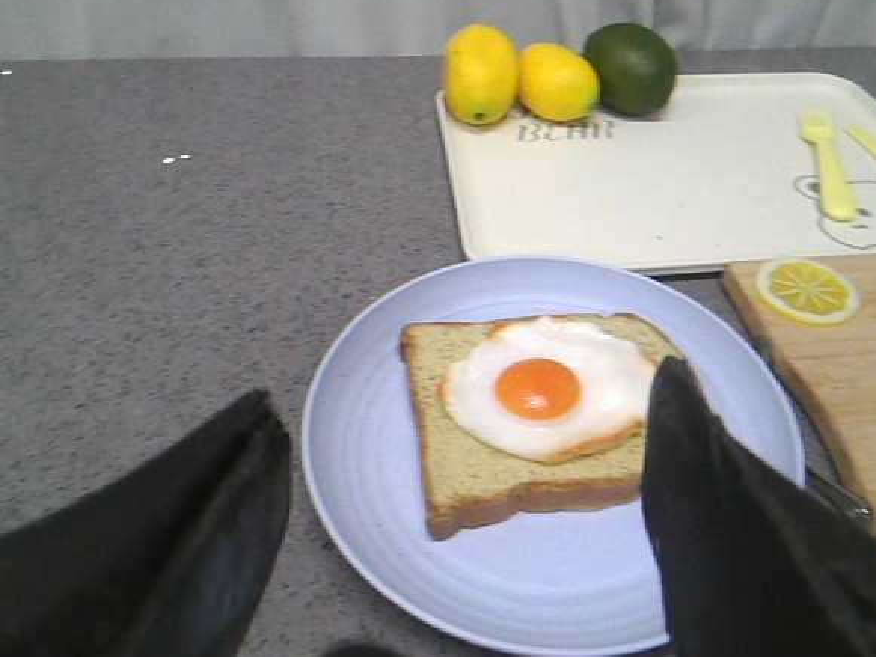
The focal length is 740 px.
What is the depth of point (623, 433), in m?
0.330
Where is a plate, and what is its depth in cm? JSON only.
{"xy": [561, 583], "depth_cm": 30.6}
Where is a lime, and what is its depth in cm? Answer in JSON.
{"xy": [630, 59], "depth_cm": 58.9}
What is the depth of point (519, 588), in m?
0.304
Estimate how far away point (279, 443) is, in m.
0.106
